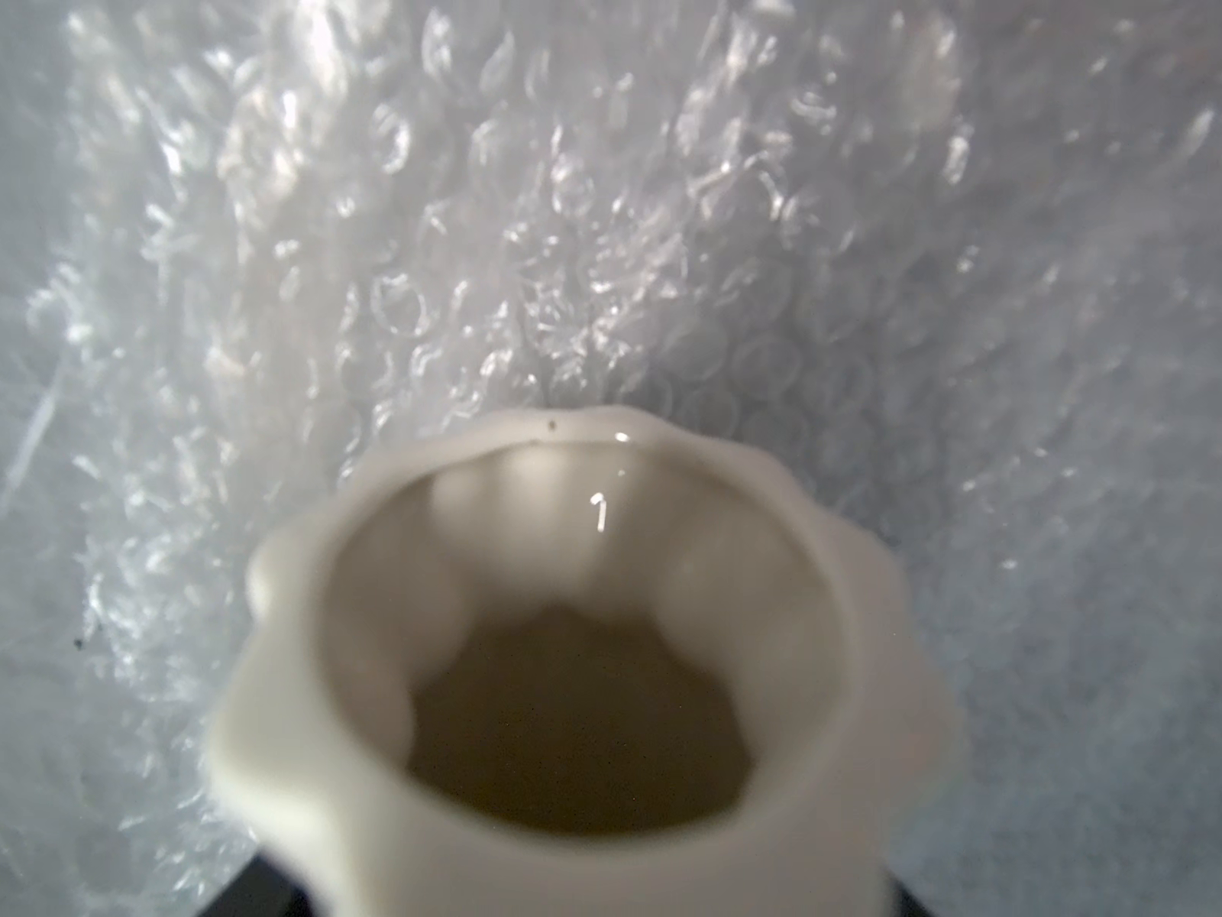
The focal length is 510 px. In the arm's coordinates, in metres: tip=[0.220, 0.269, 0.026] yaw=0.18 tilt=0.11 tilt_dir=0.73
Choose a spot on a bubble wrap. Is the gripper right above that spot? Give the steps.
Bubble wrap: pixel (184, 250)
Where the gripper would land: (538, 665)
Offset right in the image ≈ -0.053 m
Offset up in the image ≈ 0.079 m
Image right, in the arm's axes = (cos(yaw), sin(yaw)) = (cos(0.18), sin(0.18)) = (0.984, 0.179)
Image up, in the arm's axes = (-sin(yaw), cos(yaw)) = (-0.179, 0.984)
Move = offset right × image right + offset up × image up = -0.053 × (0.984, 0.179) + 0.079 × (-0.179, 0.984) = (-0.066, 0.068) m
Goal = tip + move = (0.220, 0.269) + (-0.066, 0.068) = (0.154, 0.337) m
Distance to move = √((-0.066)² + 0.068²) = 0.095 m
Lined up (within 0.02 m)? 0.095 ≥ 0.02, so no
